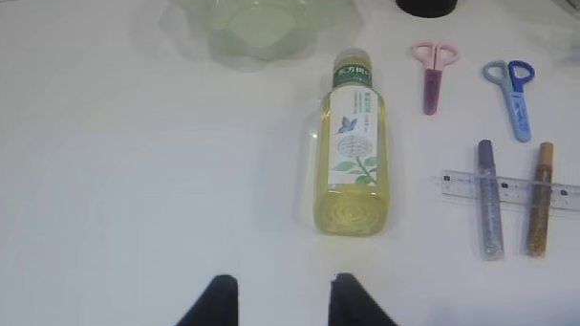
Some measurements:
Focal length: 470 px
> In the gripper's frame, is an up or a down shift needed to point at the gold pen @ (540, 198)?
You'd move down.
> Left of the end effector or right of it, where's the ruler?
The ruler is positioned to the gripper's right.
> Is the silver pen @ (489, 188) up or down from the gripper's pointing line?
Shift down.
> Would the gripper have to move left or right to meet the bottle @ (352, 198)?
The bottle @ (352, 198) lies to the gripper's right.
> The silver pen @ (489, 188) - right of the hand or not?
yes
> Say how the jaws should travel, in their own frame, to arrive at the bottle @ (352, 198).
Shift 56 mm right, 69 mm down and 236 mm forward.
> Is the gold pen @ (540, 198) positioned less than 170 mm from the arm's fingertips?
no
